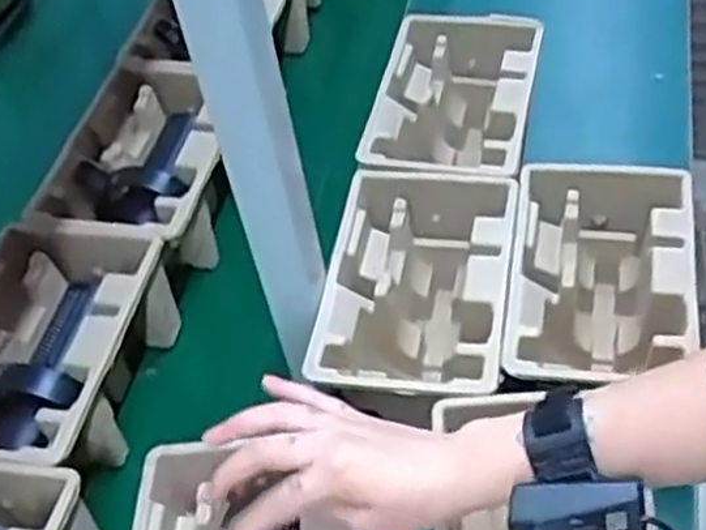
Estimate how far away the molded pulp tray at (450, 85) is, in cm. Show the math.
Edges: (358, 162), (541, 23)
Real size: about 22.3 cm
Size in pixels = sqrt((541 - 358)^2 + (162 - 23)^2) = 230 px
Focal length: about 900 px
Depth = focal length * real size / size in pixels = 900 * 22.3 / 230 = 87.3 cm
